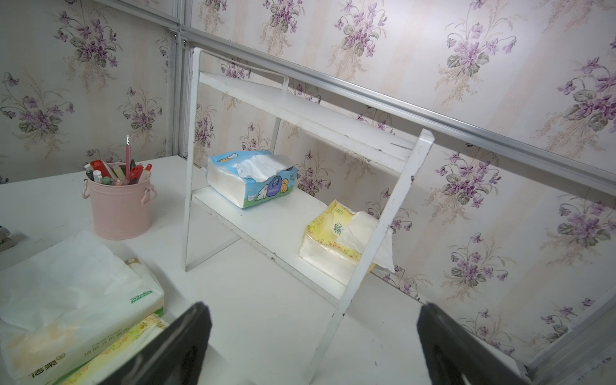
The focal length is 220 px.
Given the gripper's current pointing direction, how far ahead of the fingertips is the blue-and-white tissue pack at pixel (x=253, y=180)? 25.1 centimetres or so.
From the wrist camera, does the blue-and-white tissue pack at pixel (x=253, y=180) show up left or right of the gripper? Left, I think.
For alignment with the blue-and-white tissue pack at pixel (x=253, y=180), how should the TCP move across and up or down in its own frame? Move 9.3 centimetres left and 5.1 centimetres down.
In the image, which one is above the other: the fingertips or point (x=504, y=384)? The fingertips appear above point (x=504, y=384) in the image.
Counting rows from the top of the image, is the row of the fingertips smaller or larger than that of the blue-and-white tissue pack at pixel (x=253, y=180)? The row number is larger for the fingertips.
